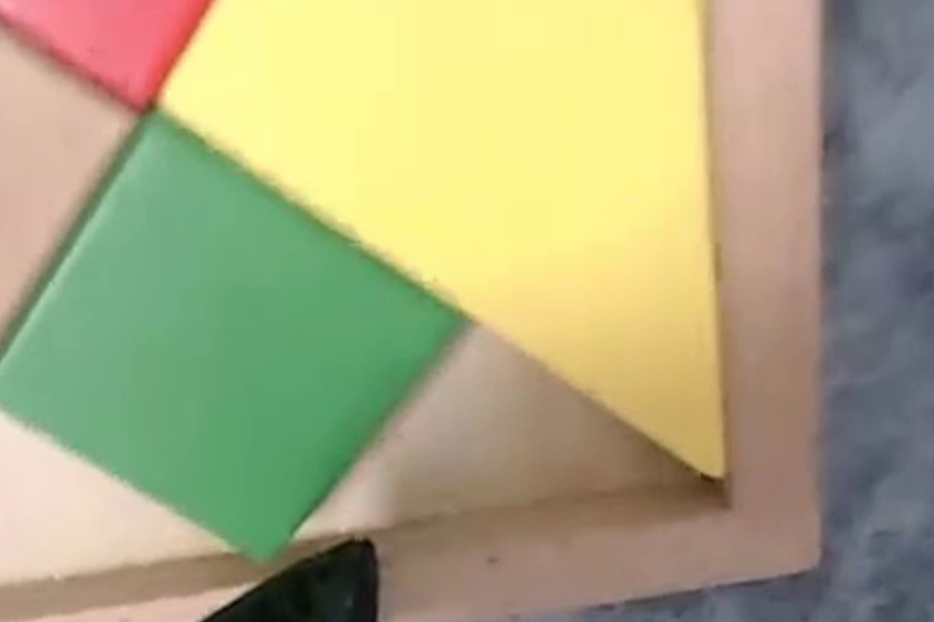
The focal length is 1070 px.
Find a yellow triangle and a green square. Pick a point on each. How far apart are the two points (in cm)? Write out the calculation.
Yellow triangle: at (446, 48), depth ≈ 10.2 cm
Green square: at (220, 349), depth ≈ 11.3 cm
Difference in the image plane ≈ 3.7 cm
Depth difference = 11.3 − 10.2 = 1.1 cm
Total distance = √(difference in the image plane² + depth difference²) = √(3.7² + 1.1²) = 3.9 cm
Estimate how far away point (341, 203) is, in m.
0.106
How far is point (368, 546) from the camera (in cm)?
11.9
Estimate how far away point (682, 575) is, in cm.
12.4
